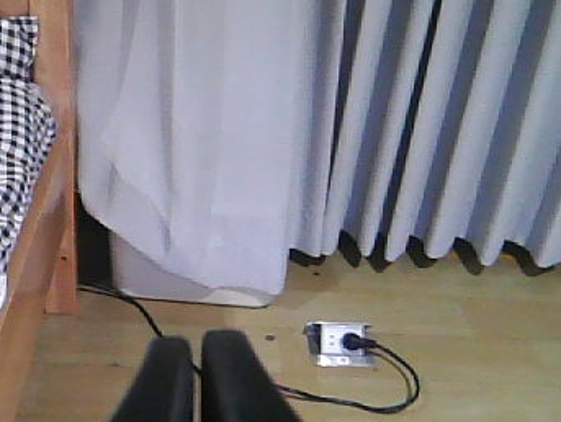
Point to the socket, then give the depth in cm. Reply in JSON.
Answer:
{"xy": [337, 334], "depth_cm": 157.8}

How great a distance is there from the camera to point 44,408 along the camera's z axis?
135.7cm

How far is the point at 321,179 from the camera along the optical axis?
1666 mm

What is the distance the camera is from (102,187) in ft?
4.722

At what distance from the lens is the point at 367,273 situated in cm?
181.1

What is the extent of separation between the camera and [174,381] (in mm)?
100

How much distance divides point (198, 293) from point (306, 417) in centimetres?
34.5

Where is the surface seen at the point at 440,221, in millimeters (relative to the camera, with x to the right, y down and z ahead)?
(338, 22, 1780)

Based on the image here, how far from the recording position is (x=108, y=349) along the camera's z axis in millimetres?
1499

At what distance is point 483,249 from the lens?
1.824 meters

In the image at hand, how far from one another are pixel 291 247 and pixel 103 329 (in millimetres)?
456

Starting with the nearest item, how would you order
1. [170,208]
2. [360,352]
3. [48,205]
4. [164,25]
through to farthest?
[48,205] → [164,25] → [170,208] → [360,352]

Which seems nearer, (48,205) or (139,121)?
(48,205)

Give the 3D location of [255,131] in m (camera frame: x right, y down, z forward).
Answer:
(-0.044, -0.143, 1.467)

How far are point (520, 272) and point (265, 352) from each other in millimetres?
666

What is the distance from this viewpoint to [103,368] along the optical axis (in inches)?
57.27

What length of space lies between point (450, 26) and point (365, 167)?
342 millimetres

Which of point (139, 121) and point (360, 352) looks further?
point (360, 352)
